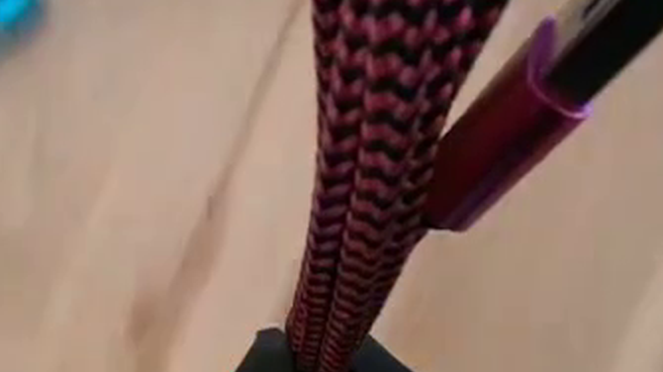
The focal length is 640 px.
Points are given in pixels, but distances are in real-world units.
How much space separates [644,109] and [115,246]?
23.6 cm

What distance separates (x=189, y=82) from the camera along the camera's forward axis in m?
0.279

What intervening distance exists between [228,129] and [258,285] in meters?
0.070

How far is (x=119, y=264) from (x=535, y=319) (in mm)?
184

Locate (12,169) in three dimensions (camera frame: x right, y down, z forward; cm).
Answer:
(-14.1, -0.8, 27.0)

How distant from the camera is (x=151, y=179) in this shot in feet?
0.905

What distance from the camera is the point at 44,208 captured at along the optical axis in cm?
27.1

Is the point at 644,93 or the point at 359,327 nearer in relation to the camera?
the point at 359,327

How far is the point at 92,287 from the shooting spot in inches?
10.69

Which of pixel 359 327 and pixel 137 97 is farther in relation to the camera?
pixel 137 97

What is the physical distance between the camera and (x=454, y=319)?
0.937ft

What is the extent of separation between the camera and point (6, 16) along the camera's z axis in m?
0.265

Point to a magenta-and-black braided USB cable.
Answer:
[404, 97]

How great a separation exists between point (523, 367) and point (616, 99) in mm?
122

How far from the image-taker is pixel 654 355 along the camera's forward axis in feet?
0.961

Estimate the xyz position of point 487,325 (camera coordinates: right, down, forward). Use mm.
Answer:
(68, 62, 287)

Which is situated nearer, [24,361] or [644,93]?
[24,361]

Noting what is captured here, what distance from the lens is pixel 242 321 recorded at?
0.910ft
